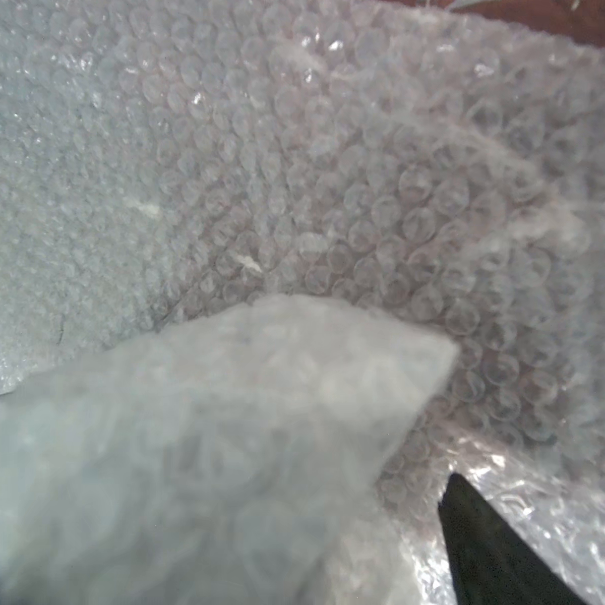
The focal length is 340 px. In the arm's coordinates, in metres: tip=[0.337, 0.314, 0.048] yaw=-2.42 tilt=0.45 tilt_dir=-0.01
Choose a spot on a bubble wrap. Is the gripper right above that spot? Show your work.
Bubble wrap: pixel (473, 175)
Where the gripper would land: (349, 427)
Offset right in the picture ≈ 0.036 m
Offset up in the picture ≈ 0.083 m
Picture right, in the arm's axes = (cos(yaw), sin(yaw)) = (cos(-2.42), sin(-2.42)) = (-0.751, -0.661)
Picture up, in the arm's axes = (-sin(yaw), cos(yaw)) = (0.661, -0.751)
Move = offset right * picture right + offset up * picture up = 0.036 * (-0.751, -0.661) + 0.083 * (0.661, -0.751) = (0.028, -0.086) m
Goal = tip + move = (0.337, 0.314) + (0.028, -0.086) = (0.365, 0.228) m
Distance to move = sqrt(0.028^2 + (-0.086)^2) = 0.090 m
Lined up (within 0.02 m)? 0.090 >= 0.02, so no
